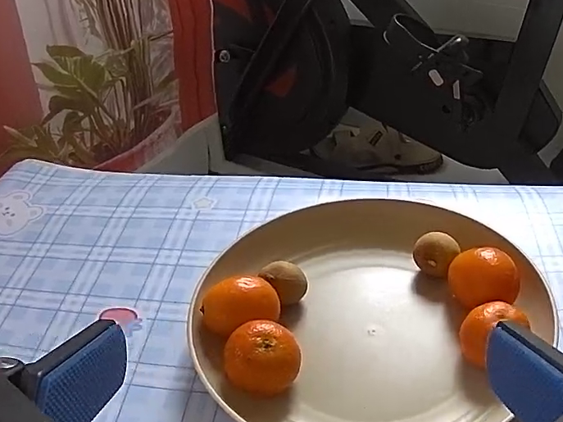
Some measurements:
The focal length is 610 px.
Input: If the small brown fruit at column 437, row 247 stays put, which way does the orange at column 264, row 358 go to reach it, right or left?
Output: right
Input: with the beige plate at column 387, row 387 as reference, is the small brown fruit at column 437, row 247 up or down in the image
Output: up
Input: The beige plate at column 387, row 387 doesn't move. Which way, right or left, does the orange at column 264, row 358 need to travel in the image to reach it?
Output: right
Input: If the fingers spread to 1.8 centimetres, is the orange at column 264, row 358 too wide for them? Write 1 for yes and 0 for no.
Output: 1
